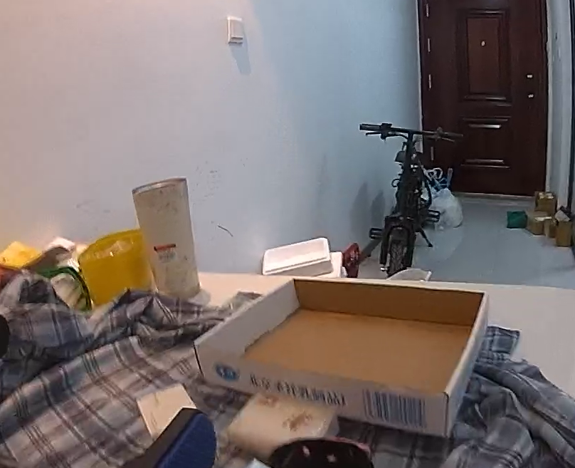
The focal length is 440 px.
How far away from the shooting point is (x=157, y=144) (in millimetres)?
1193

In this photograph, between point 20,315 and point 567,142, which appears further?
point 567,142

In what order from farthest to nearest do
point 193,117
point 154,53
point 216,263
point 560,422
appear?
point 216,263
point 193,117
point 154,53
point 560,422

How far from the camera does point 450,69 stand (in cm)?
374.3

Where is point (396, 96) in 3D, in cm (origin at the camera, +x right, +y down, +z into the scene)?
(80.0, -109.0, 323.8)

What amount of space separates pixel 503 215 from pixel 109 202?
3.214 meters

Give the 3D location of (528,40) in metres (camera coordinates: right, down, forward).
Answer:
(2.063, -1.867, 3.292)

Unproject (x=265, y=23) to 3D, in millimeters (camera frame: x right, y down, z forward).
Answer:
(-128, -826, 1590)

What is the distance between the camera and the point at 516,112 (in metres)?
3.564

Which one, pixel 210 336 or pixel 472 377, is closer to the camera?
pixel 472 377

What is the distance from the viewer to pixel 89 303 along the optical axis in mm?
631

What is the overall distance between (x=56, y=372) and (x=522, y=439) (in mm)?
469

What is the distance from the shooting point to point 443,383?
34.2cm

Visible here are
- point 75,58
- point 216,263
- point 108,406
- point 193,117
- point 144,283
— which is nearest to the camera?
point 108,406

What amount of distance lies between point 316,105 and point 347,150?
1.526 ft

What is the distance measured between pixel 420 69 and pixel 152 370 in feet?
13.414

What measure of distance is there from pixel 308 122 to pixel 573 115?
1.955 m

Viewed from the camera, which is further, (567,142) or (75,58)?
(567,142)

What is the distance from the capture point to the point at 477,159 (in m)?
3.866

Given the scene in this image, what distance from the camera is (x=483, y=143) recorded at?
12.458ft

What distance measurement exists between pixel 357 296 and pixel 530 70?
153.49 inches

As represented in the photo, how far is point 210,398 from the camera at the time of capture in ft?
1.293

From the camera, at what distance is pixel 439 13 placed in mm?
3624
